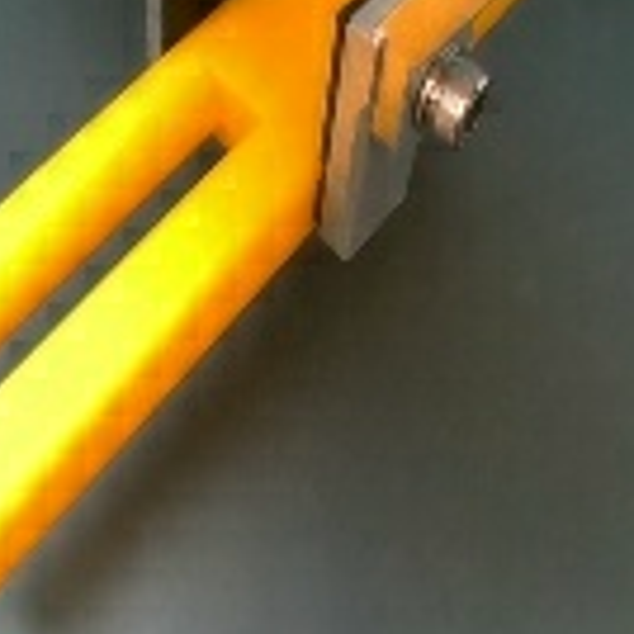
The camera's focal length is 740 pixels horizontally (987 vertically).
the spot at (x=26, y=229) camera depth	0.13 m
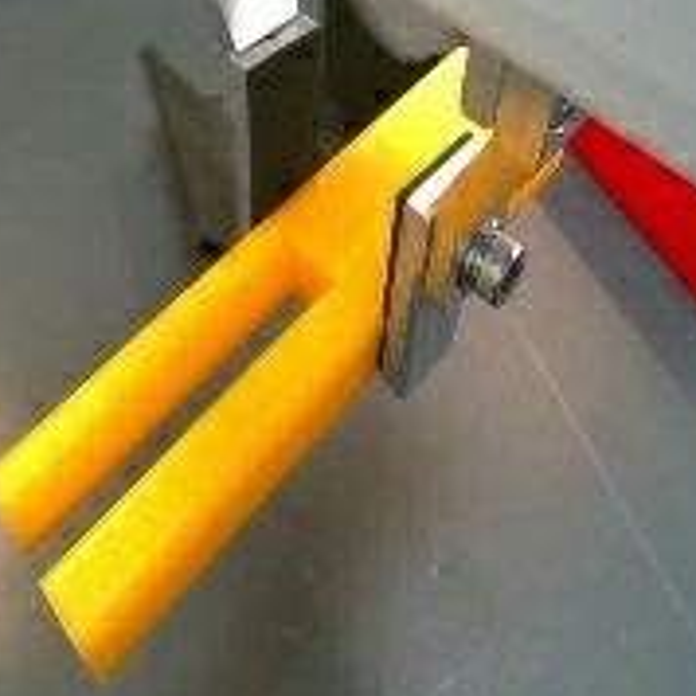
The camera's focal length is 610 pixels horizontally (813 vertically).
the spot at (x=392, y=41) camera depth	0.28 m
